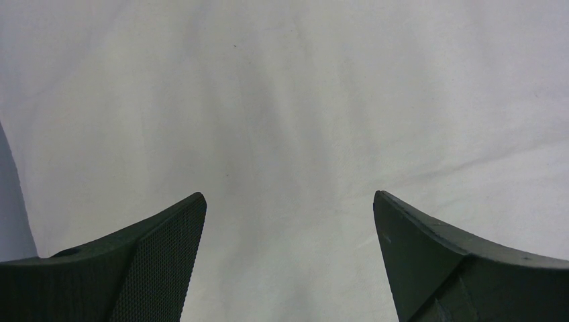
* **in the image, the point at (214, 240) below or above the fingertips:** Below.
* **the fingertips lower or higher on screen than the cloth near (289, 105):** Lower.
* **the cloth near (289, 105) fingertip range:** 0.142 m.
